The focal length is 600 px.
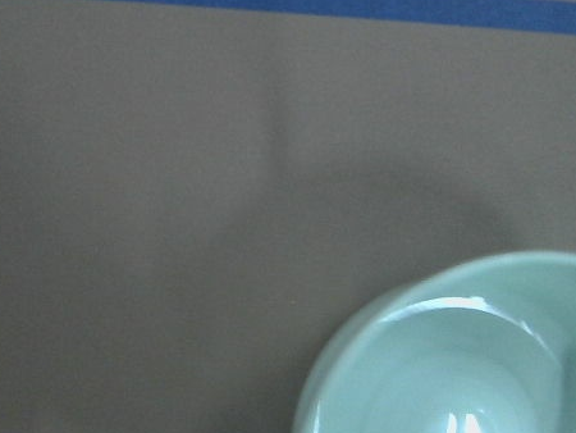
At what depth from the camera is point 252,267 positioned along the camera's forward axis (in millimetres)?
173

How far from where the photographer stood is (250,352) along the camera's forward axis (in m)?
0.174

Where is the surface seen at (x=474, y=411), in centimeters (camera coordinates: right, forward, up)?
(5.6, 18.4, -5.9)

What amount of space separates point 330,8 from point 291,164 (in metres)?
0.047

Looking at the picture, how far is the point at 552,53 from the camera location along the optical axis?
186mm

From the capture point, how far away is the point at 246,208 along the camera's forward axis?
0.172m

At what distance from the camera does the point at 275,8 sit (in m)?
0.172

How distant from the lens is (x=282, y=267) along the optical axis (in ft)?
0.572

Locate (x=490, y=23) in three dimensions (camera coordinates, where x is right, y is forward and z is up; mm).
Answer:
(60, 182, 58)

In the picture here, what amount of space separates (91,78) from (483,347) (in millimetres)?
140

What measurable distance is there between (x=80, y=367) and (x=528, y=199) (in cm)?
14.2

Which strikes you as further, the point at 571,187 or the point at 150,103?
the point at 571,187

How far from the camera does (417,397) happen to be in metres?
0.181

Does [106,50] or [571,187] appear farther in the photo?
[571,187]

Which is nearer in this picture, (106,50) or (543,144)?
(106,50)

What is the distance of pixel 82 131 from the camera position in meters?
0.164

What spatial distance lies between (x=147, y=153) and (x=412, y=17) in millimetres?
87

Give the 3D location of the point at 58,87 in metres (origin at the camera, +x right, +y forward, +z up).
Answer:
(-0.064, 0.163, 0.036)

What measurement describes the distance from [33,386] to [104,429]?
23mm

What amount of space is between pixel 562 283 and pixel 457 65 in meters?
0.071

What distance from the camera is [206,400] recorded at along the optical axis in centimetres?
17.2
